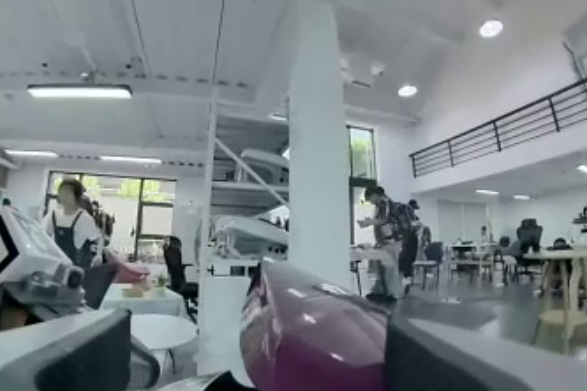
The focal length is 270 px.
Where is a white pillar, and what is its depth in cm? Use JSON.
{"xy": [318, 131], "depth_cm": 136.6}
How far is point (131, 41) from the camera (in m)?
2.26
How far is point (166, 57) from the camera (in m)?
2.55
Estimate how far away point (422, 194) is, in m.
7.04
